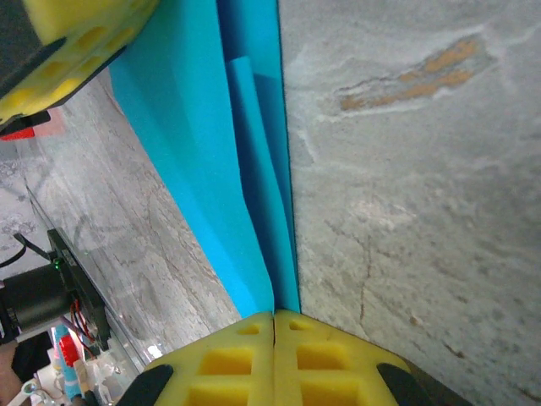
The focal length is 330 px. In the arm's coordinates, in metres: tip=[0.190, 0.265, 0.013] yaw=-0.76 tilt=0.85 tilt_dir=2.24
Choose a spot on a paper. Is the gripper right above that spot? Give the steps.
Paper: at (244, 168)
Where the gripper would land: (282, 324)
Offset right in the image ≈ -0.007 m
Offset up in the image ≈ 0.046 m
Image right, in the arm's axes = (cos(yaw), sin(yaw)) = (cos(-0.76), sin(-0.76)) = (0.725, -0.689)
Image up, in the arm's axes = (-sin(yaw), cos(yaw)) = (0.689, 0.725)
Move = offset right × image right + offset up × image up = -0.007 × (0.725, -0.689) + 0.046 × (0.689, 0.725) = (0.027, 0.038) m
New position = tip + move = (0.190, 0.265) + (0.027, 0.038) = (0.217, 0.303) m
Distance to move = √(0.027² + 0.038²) = 0.047 m
Lined up (within 0.02 m)? 0.047 ≥ 0.02, so no
